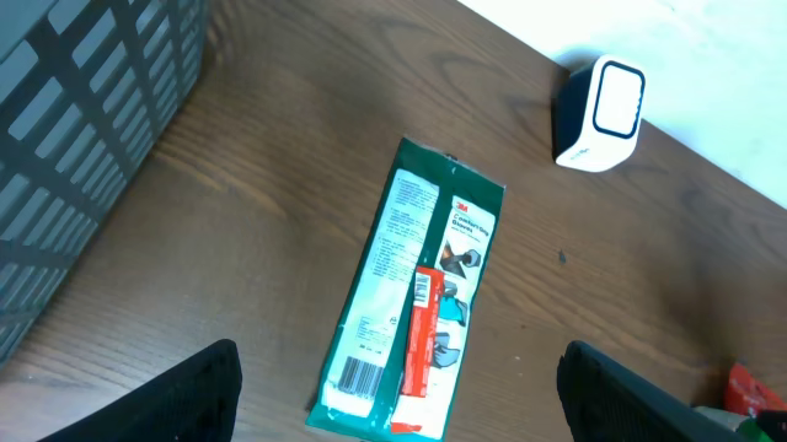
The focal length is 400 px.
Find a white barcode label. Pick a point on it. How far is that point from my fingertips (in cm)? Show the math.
Where the fingertips would meet: pixel (392, 362), depth ≈ 9.5 cm
White barcode label: pixel (362, 373), depth ≈ 36.7 cm
Ahead = object depth − fingertip depth = 36.7 − 9.5 = 27.2 cm
Right of the fingertips ≈ -3.1 cm
Down from the fingertips ≈ 10.7 cm
Straight-line distance = √(ahead² + right² + down²) = √(27.2² + (-3.1)² + 10.7²) = 29.4 cm
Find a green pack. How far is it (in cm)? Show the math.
Position in the image: (438, 209)
Edge pixels: (353, 280), (469, 317)
Size in pixels = √((469 − 353)² + (317 − 280)²) = 122 px
Real size ≈ 12.8 cm
Distance = focal length × real size ÷ size in pixels = 400 × 12.8 ÷ 122 = 42.0 cm
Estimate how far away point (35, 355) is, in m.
0.295
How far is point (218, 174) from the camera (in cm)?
36.7
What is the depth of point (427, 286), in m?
0.405
